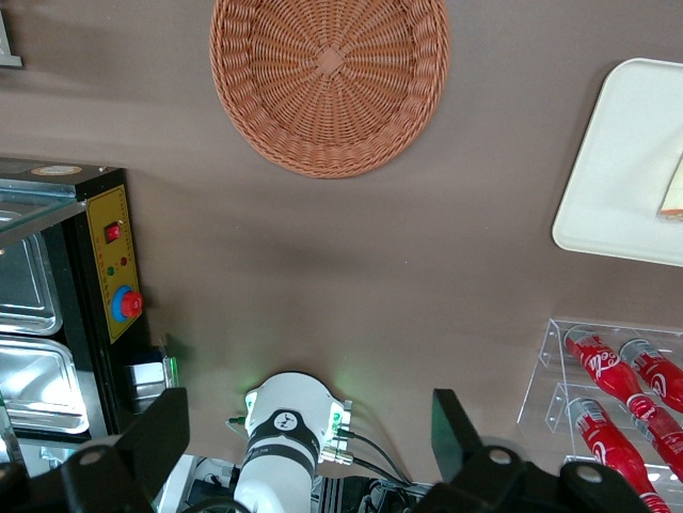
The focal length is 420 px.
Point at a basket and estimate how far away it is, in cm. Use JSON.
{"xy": [331, 84], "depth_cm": 55.7}
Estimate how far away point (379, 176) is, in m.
0.611
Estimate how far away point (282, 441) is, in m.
0.627
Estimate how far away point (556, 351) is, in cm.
71.4
